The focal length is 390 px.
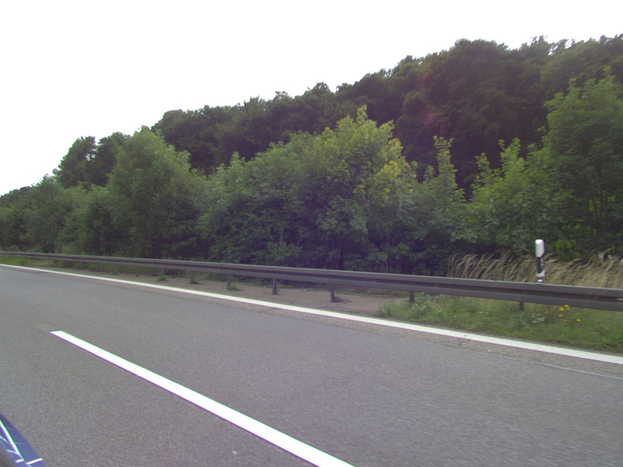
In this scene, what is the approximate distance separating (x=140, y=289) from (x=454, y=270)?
32.3 feet

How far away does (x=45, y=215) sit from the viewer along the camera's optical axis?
91.0 ft

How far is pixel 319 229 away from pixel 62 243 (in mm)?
19255

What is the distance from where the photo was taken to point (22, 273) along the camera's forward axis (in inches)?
750

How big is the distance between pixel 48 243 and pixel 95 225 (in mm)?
7043

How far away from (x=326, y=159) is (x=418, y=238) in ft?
15.4

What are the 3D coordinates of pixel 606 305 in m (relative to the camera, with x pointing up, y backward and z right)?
(-0.96, -5.39, 4.06)

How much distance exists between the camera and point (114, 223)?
19.4 m

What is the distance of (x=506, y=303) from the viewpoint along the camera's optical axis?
267 inches

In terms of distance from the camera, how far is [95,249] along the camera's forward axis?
2335 cm

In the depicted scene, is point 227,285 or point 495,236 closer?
point 495,236

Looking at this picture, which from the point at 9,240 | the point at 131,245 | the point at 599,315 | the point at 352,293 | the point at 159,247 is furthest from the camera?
the point at 9,240

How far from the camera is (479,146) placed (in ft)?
190

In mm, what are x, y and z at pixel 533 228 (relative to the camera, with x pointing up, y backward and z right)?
(139, -11620, 6591)

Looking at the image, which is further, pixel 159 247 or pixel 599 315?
pixel 159 247

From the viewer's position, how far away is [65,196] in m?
28.9

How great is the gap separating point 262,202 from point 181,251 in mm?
4491

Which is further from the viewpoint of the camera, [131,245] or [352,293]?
[131,245]

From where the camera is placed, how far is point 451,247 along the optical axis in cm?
1313

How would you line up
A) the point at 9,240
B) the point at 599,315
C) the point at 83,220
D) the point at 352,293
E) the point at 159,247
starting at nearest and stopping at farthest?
1. the point at 599,315
2. the point at 352,293
3. the point at 159,247
4. the point at 83,220
5. the point at 9,240

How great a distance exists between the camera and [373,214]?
42.2ft

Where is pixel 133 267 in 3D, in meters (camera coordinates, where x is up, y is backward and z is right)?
(-1.26, -15.18, -6.79)

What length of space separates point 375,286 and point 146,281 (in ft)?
31.7
